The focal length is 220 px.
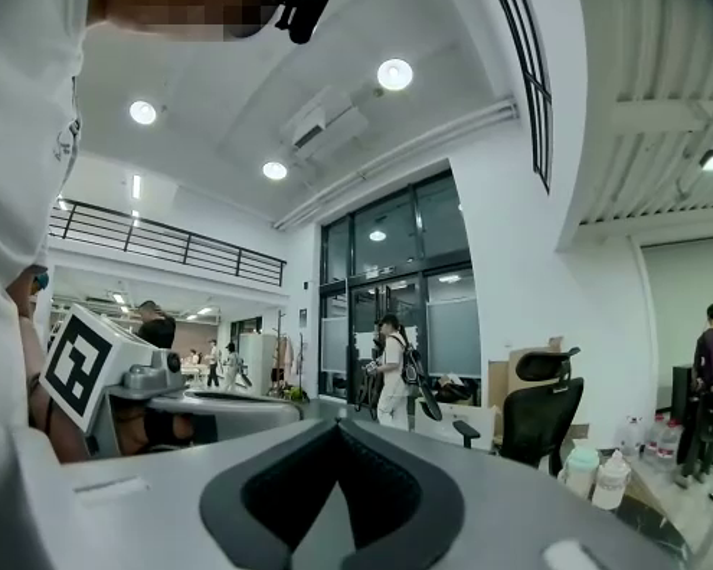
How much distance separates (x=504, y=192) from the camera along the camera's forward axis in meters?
2.92

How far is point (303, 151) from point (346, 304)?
3.45 meters

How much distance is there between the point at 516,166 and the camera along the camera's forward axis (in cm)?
285.2

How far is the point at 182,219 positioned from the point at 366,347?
505.0 centimetres

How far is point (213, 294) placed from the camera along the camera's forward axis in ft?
14.25

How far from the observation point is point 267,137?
395.4cm

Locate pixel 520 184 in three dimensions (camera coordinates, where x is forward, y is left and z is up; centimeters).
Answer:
(277.5, -243.8, 156.7)

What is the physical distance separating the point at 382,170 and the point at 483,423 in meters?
4.72

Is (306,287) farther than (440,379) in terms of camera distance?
Yes

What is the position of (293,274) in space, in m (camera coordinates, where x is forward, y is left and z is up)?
(5.841, 1.731, 0.319)

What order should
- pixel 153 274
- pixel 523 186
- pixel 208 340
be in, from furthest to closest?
pixel 208 340 → pixel 153 274 → pixel 523 186

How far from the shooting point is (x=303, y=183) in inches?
209.42

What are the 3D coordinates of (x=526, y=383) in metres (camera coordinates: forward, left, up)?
(2.136, -2.131, -1.140)

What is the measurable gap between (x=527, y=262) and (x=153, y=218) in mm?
6844

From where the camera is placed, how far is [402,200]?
4610 mm

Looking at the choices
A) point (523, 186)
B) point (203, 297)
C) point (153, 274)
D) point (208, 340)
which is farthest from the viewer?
point (208, 340)

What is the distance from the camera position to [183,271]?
381.1 cm

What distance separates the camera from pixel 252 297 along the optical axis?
16.422ft

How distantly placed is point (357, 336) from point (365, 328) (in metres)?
0.23

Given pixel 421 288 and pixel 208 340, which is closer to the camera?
pixel 421 288

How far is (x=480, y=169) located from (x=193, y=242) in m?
5.71

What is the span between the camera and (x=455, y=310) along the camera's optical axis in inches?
131.53

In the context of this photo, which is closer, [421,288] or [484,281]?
[484,281]
